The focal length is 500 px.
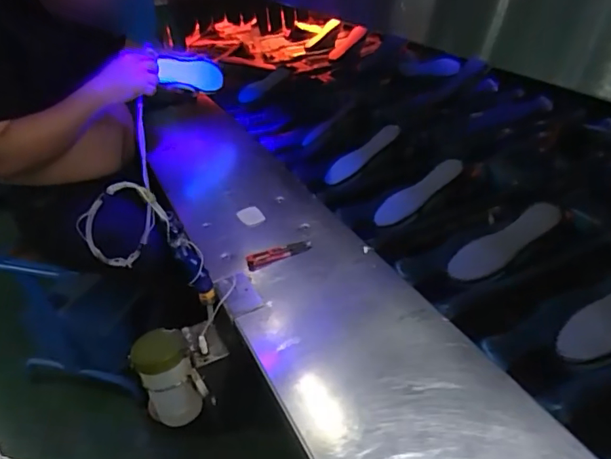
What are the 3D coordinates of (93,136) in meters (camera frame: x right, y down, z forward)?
(-0.479, -0.211, 1.135)

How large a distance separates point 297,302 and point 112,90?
0.61m

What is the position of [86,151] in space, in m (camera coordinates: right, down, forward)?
(-0.493, -0.177, 1.133)

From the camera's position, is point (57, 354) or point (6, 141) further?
point (57, 354)

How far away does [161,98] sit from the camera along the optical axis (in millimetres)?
1355

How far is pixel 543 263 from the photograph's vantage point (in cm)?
76.5

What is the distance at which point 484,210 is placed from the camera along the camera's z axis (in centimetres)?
92.8

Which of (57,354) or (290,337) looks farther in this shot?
(57,354)

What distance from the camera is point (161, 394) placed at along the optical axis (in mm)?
700

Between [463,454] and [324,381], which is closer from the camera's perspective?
[463,454]

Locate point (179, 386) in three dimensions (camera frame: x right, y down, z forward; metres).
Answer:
(-0.176, 0.219, 0.699)

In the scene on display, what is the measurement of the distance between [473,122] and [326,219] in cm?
62.0

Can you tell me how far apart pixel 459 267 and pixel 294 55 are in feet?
4.18

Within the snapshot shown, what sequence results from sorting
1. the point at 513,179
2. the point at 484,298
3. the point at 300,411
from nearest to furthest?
the point at 300,411, the point at 484,298, the point at 513,179

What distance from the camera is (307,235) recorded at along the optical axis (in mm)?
807

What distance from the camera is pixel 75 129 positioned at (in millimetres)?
1060

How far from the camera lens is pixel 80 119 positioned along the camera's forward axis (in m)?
1.04

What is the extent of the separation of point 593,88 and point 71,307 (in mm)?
1322

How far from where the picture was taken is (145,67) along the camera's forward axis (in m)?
0.99

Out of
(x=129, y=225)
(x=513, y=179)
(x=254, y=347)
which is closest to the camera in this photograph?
(x=254, y=347)

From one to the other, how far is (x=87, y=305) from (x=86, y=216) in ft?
2.57

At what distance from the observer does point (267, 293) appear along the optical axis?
0.70 m

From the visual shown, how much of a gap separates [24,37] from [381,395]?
3.343ft
